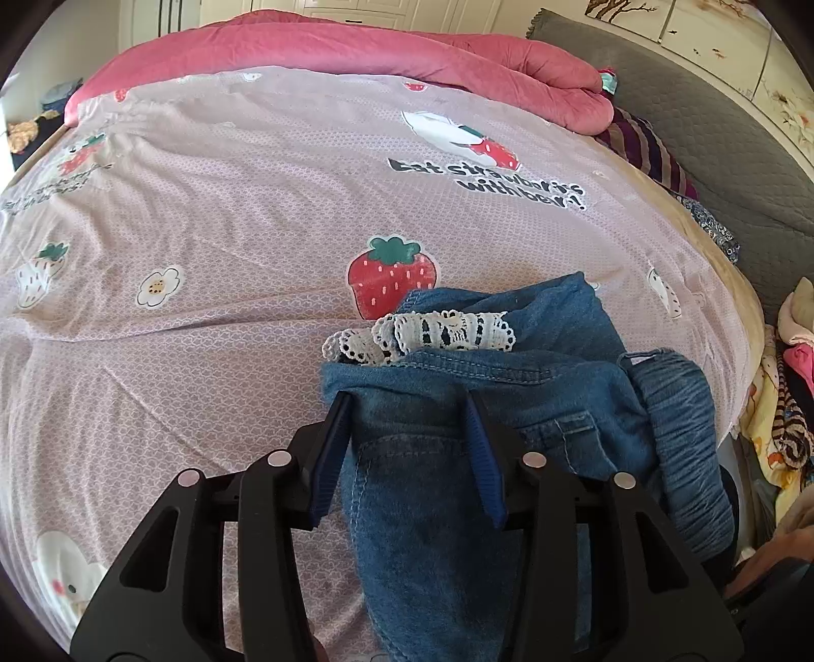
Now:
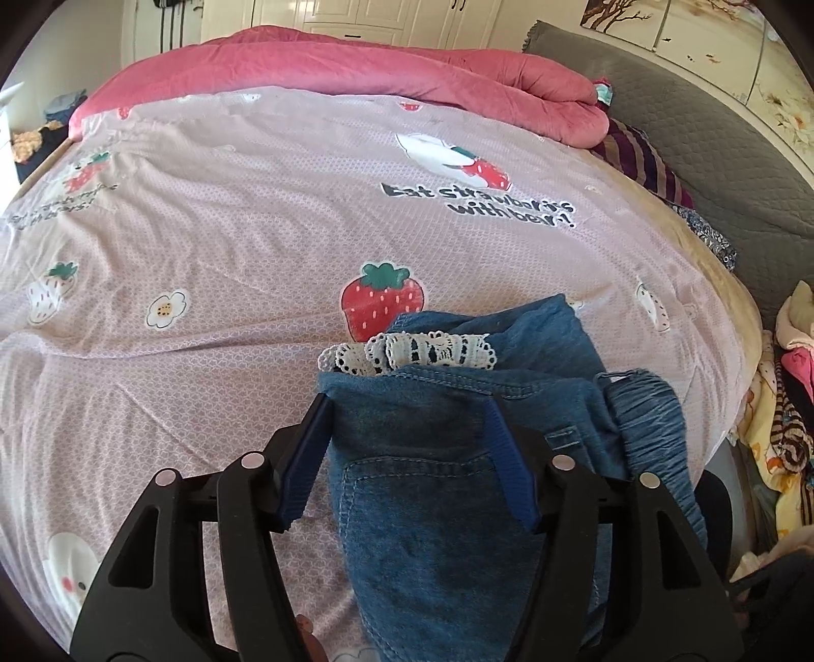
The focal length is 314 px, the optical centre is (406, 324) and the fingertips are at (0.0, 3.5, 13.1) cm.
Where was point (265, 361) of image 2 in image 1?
[265, 340]
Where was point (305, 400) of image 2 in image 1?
[310, 382]
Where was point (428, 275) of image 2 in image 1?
[440, 250]
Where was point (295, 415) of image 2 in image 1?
[298, 400]
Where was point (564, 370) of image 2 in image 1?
[586, 351]
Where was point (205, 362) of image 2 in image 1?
[199, 342]
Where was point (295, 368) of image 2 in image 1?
[298, 347]
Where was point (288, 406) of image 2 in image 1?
[290, 389]
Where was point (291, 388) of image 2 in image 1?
[293, 369]
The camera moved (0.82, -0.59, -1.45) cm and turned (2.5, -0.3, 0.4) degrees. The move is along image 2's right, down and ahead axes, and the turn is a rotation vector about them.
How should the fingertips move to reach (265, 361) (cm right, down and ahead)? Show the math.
In image 1: (265, 340)
Lens distortion: small
Corrected for the turn = (265, 340) rotated by (-2.5, 0.3, -0.4) degrees = (267, 355)
Shift in y = 355 − 361 = -6 px, too small to triangulate
Depth ≈ 16.1 cm
Right of the camera ≈ -7.8 cm
Down from the camera ≈ 2.1 cm
Offset = (right, down, depth) − fingertips = (-7.8, 2.1, 16.1) − (0.0, 3.5, 13.1) = (-7.8, -1.4, 3.0) cm
Between the fingers? no
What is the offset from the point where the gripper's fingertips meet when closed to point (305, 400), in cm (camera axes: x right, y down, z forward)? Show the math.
In image 1: (310, 382)
Lens distortion: small
Corrected for the turn = (310, 382) rotated by (-2.5, 0.3, -0.4) degrees = (311, 397)
Shift in x = 311 − 305 = 6 px, too small to triangulate
Depth ≈ 15.4 cm
Right of the camera ≈ -5.2 cm
Down from the camera ≈ 3.9 cm
Offset = (right, down, depth) − fingertips = (-5.2, 3.9, 15.4) − (0.0, 3.5, 13.1) = (-5.2, 0.4, 2.3) cm
Between the fingers? no
